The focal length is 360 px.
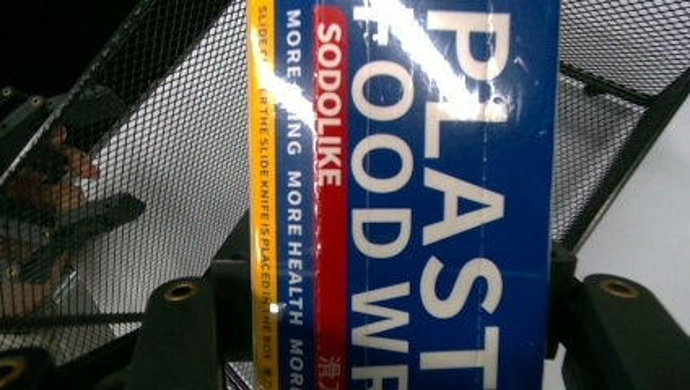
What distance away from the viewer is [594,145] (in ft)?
0.722

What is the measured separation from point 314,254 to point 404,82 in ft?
0.119

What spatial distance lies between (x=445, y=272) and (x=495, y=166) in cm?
2.3

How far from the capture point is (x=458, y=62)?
63mm

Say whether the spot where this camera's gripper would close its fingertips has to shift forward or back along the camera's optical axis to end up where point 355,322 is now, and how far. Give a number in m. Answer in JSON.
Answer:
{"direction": "back", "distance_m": 0.041}

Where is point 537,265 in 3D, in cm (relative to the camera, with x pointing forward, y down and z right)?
(6.9, 1.4, 3.8)

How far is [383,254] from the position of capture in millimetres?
70

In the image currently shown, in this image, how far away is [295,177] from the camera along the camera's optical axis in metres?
0.067

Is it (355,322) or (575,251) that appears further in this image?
(575,251)

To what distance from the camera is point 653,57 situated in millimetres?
185

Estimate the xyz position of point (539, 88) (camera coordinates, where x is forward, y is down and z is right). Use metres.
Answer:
(0.066, -0.020, 0.037)

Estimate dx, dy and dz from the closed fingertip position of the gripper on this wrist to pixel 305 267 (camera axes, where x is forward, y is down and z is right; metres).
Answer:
(-0.043, 0.008, -0.017)

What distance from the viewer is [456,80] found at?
64 millimetres

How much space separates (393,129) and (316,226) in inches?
0.92

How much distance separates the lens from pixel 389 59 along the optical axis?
0.204 ft

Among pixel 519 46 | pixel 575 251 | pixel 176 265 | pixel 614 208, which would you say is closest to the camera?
pixel 519 46

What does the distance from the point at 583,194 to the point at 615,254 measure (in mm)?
38

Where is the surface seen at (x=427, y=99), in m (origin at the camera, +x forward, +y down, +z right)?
(0.064, -0.017, 0.015)

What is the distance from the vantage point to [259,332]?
0.071m

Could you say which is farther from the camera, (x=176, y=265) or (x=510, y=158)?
(x=176, y=265)

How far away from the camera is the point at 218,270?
75 mm

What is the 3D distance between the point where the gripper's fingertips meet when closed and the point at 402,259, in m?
0.043

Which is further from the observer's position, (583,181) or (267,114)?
(583,181)

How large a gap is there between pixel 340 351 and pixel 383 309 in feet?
0.041

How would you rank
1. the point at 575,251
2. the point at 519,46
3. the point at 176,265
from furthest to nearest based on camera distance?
the point at 176,265 > the point at 575,251 > the point at 519,46

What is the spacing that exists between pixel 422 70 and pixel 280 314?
5.4 centimetres

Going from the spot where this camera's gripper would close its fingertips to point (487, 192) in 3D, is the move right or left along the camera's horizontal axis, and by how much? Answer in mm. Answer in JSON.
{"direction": "right", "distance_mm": 19}
